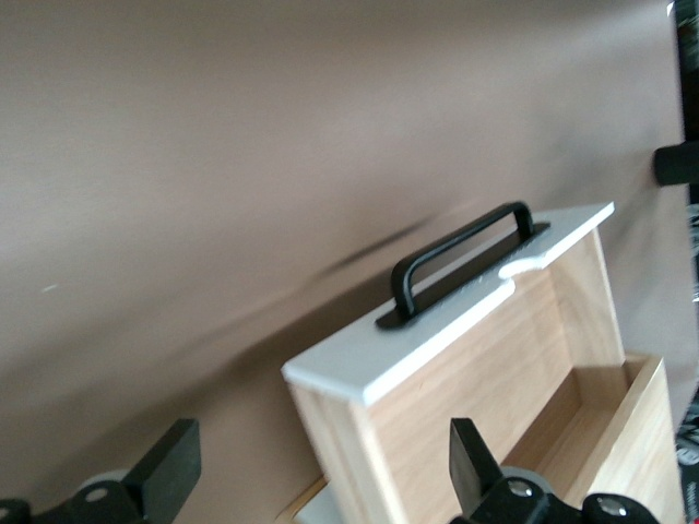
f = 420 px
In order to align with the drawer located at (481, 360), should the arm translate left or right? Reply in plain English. The side of the gripper that the drawer located at (481, 360) is on is the right.
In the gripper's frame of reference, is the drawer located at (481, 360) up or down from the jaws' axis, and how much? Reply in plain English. For the arm to point straight at the drawer located at (481, 360), its up/down shift in the gripper's own frame is 0.040 m down.
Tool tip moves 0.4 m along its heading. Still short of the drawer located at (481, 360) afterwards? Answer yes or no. no
